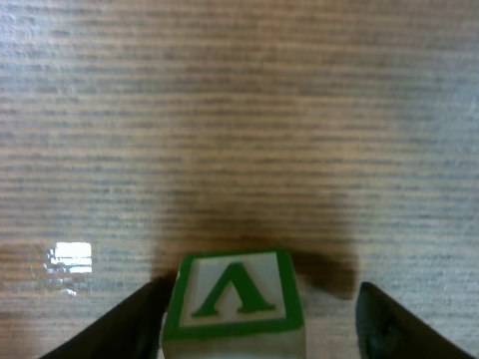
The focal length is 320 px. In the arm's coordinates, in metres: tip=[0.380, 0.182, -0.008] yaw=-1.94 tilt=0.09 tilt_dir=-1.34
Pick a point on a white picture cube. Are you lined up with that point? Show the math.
White picture cube: at (236, 314)
Where the gripper would land: (259, 290)
Offset right in the picture ≈ -0.006 m
Offset up in the picture ≈ 0.012 m (as if seen from straight overhead; perspective puts the point's pixel below the landing spot)
Picture right, in the arm's axes = (cos(yaw), sin(yaw)) = (cos(-1.94), sin(-1.94)) = (-0.361, -0.933)
Picture up, in the arm's axes = (-sin(yaw), cos(yaw)) = (0.933, -0.361)
Move = offset right * picture right + offset up * picture up = -0.006 * (-0.361, -0.933) + 0.012 * (0.933, -0.361) = (0.013, 0.001) m
Target = tip + move = (0.380, 0.182) + (0.013, 0.001) = (0.393, 0.183) m
Distance to move = sqrt(0.013^2 + 0.001^2) = 0.013 m
Lined up (within 0.02 m)? 0.013 < 0.02, so yes
